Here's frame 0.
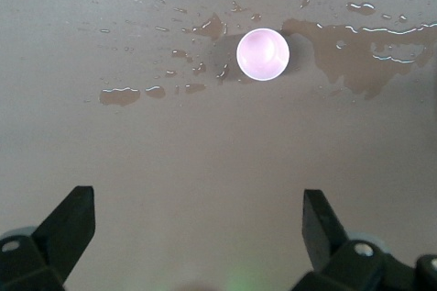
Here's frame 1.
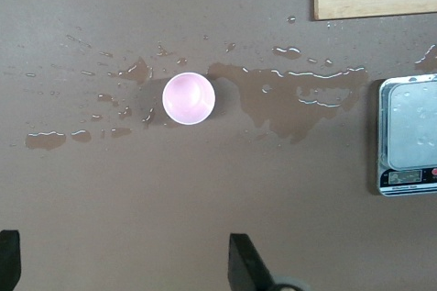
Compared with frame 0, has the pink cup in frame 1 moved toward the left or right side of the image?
left
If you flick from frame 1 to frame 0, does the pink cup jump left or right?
right
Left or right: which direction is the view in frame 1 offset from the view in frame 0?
right
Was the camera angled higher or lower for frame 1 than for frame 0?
higher
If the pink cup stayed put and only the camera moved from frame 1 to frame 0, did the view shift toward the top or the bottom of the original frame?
the bottom
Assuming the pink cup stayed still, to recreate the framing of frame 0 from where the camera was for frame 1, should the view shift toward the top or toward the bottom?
toward the bottom
